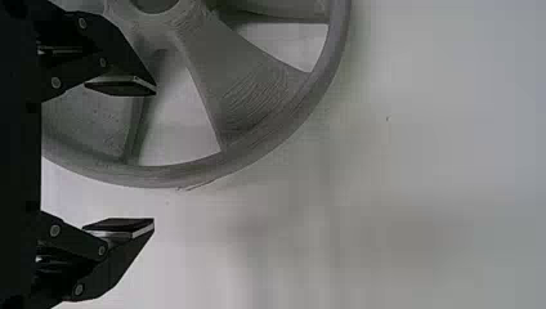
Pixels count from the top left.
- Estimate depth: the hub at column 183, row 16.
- Approximately 200mm.
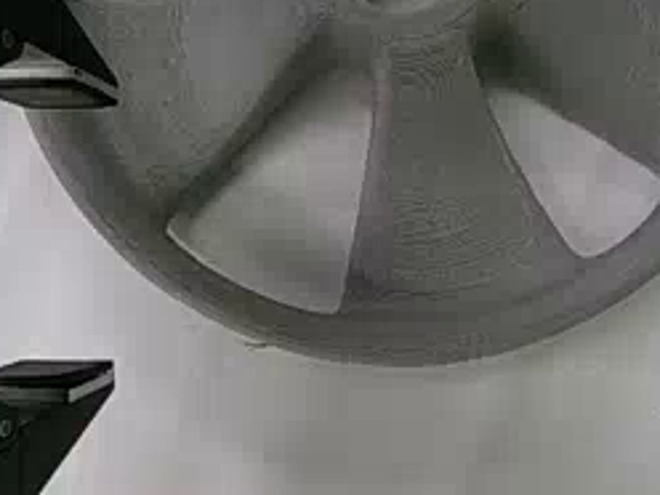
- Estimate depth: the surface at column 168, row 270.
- Approximately 200mm.
